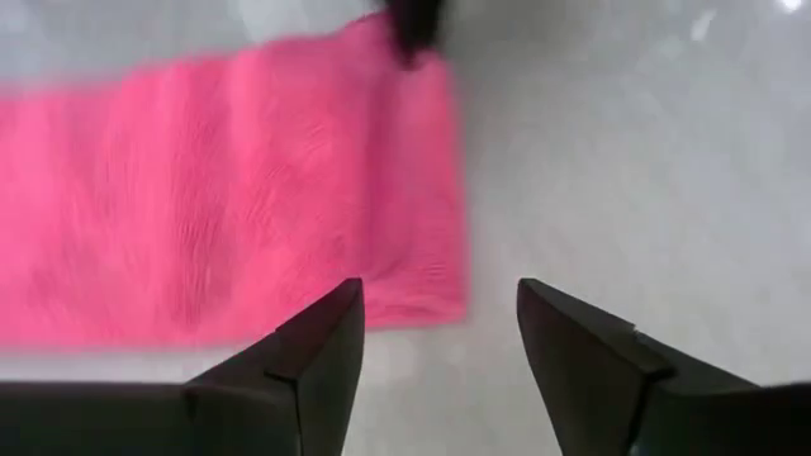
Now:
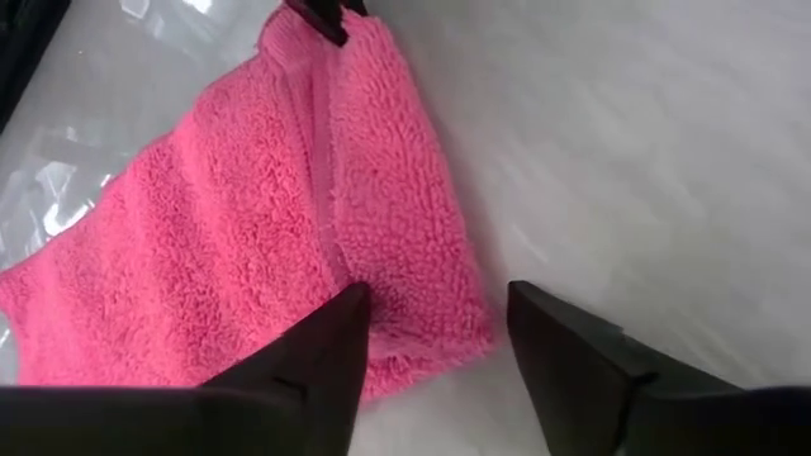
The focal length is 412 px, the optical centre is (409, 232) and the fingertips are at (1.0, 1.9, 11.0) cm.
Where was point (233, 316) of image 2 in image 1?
[235, 232]
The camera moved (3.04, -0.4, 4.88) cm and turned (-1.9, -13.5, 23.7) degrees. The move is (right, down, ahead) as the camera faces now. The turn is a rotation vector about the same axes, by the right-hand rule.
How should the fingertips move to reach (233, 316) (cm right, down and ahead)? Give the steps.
Same point in image 1: (235, 232)
Lens distortion: small
Without the rotation = (235, 232) rotated by (1.9, 13.5, -23.7) degrees = (349, 265)
Parallax in x = 349 - 233 = 116 px
Pixels from centre = 349 - 409 = -60 px
Depth = (focal length · move right - pixels from centre · move ahead) / parallax = (412 · 3.04 - (-60) · 4.88) / 116 = (1252.48 - (-292.8)) / 116 = 1545.28 / 116 = 13.3 cm
Right of the camera = (x - centre x) · depth / focal length = (233 - 409) · 13.3 / 412 = -5.7 cm
Down from the camera = (y - centre y) · depth / focal length = (316 - 232) · 13.3 / 412 = 2.7 cm
From the fingertips = (right, down, depth) - fingertips = (-5.7, 2.7, 13.3) - (1.0, 1.9, 11.0) = (-6.7, 0.8, 2.3) cm
If I closed now, would that point be between the fingertips? no
